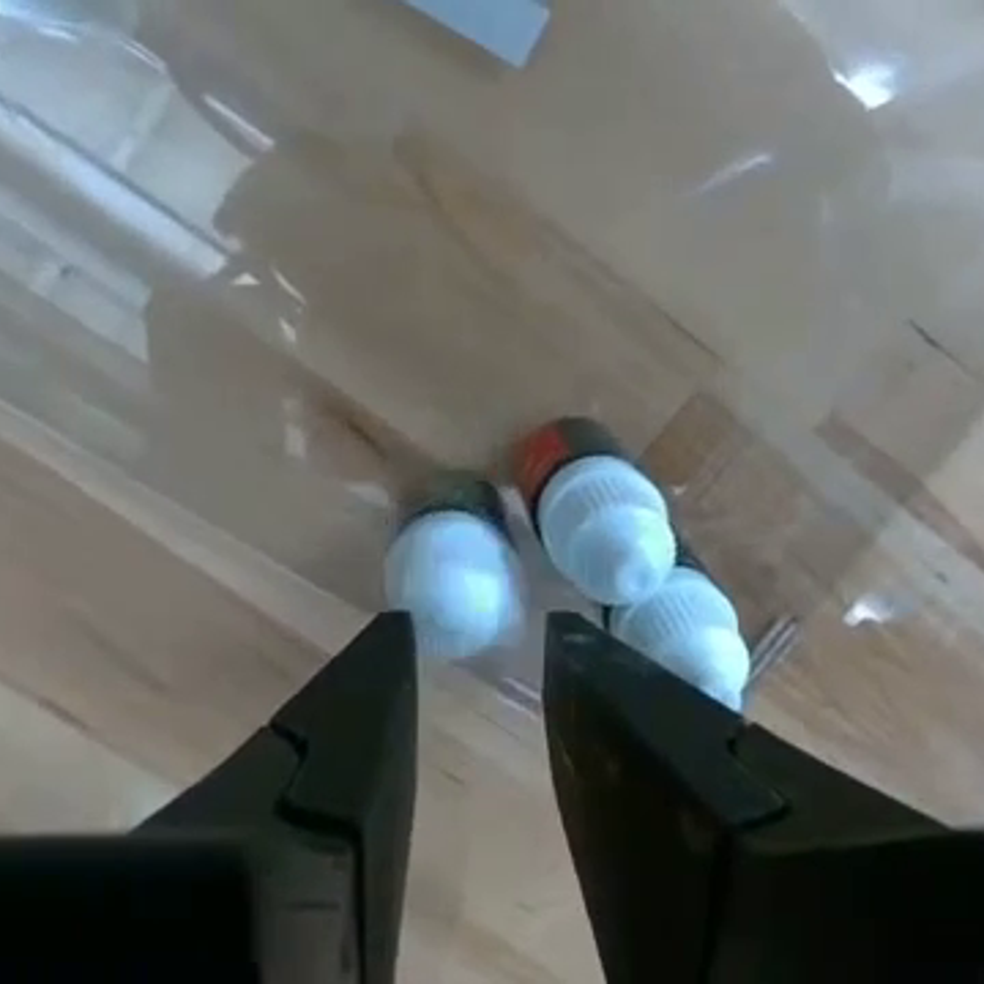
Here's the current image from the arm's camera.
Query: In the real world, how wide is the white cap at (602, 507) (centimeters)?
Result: 1.7 centimetres
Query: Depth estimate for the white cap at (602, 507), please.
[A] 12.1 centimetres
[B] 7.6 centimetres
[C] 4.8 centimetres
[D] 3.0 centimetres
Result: A
